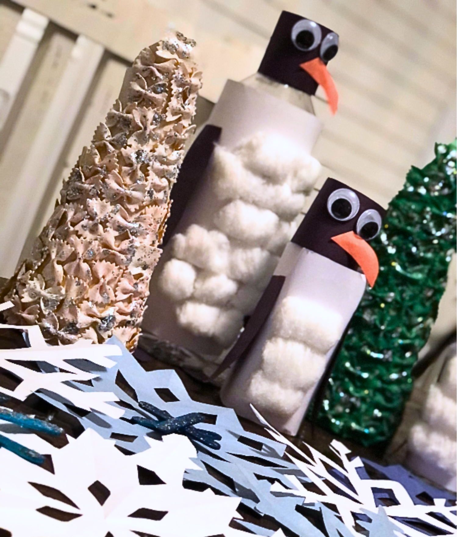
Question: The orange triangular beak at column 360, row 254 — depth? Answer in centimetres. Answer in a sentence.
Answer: Judging by eye, the orange triangular beak at column 360, row 254 is 51.4 centimeters from the camera.

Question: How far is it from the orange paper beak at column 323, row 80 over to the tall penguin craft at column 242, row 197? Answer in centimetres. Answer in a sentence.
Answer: The segment joining the orange paper beak at column 323, row 80 and the tall penguin craft at column 242, row 197 has a length of 8.9 centimeters.

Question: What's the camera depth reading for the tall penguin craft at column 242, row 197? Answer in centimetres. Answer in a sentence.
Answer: The tall penguin craft at column 242, row 197 is at a depth of 53.2 centimeters.

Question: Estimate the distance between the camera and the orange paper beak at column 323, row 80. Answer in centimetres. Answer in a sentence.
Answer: Relative to the camera, the orange paper beak at column 323, row 80 sits at a depth of 54.7 centimeters.

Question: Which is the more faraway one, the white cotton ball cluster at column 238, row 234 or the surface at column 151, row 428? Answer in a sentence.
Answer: As for the white cotton ball cluster at column 238, row 234 and the surface at column 151, row 428, the farther away is the white cotton ball cluster at column 238, row 234.

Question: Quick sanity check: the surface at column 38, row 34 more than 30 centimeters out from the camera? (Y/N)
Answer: Y

